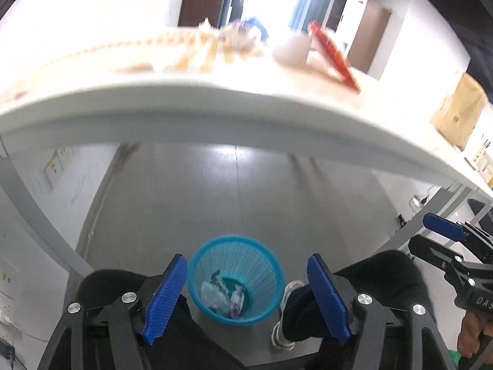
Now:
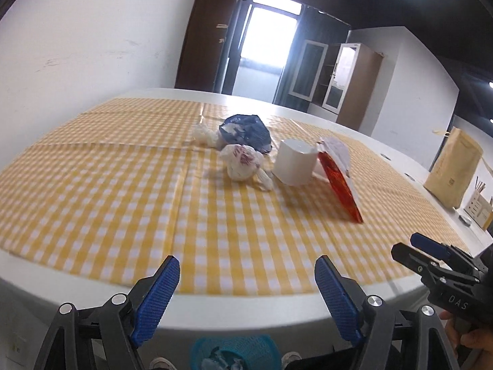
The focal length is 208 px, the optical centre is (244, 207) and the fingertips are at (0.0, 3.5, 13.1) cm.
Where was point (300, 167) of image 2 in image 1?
[296, 42]
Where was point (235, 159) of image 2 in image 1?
[234, 31]
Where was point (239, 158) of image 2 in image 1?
[237, 29]
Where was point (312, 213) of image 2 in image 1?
[308, 73]
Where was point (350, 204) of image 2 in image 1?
[345, 71]
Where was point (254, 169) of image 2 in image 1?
[252, 39]
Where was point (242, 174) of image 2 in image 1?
[240, 40]
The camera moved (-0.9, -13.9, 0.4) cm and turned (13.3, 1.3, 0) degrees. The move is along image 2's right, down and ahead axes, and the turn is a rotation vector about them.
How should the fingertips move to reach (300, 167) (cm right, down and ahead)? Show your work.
In image 1: (296, 42)
Lens distortion: too large to triangulate
Depth ~ 30.7 cm
Right of the camera ~ 8.6 cm
Down from the camera ~ -6.1 cm
From the fingertips = (right, down, depth) - fingertips = (8.6, -6.1, 30.7) - (0.0, 3.5, 13.1) = (8.6, -9.6, 17.6) cm
Between the fingers? no
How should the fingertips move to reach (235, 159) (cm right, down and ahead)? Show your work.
In image 1: (234, 31)
Lens distortion: too large to triangulate
Depth ~ 27.3 cm
Right of the camera ~ -1.2 cm
Down from the camera ~ -6.5 cm
From the fingertips = (right, down, depth) - fingertips = (-1.2, -6.5, 27.3) - (0.0, 3.5, 13.1) = (-1.2, -10.0, 14.2) cm
Between the fingers? no
